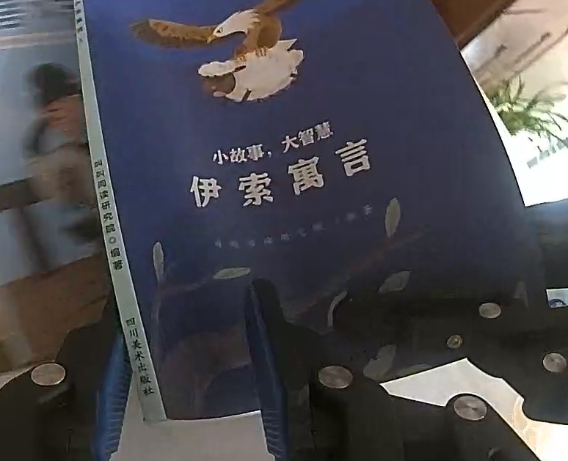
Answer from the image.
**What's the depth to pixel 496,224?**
15.4 cm from the camera.

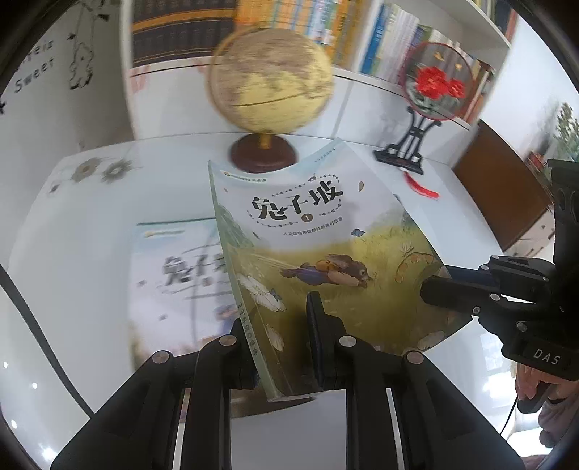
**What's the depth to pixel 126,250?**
26.0 cm from the camera.

